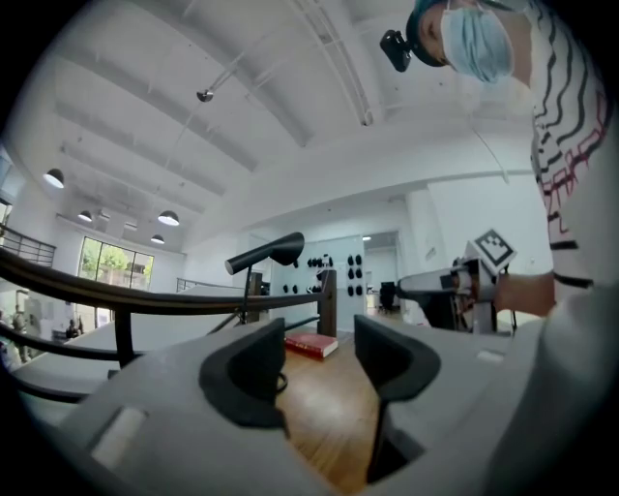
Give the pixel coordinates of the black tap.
Not in the image
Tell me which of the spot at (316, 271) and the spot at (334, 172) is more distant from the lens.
The spot at (316, 271)
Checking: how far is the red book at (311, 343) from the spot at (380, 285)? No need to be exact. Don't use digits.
Twenty-three feet
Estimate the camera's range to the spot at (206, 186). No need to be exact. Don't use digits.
Twelve feet
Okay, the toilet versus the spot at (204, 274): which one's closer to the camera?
No toilet in this image
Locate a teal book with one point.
Can't see any teal book
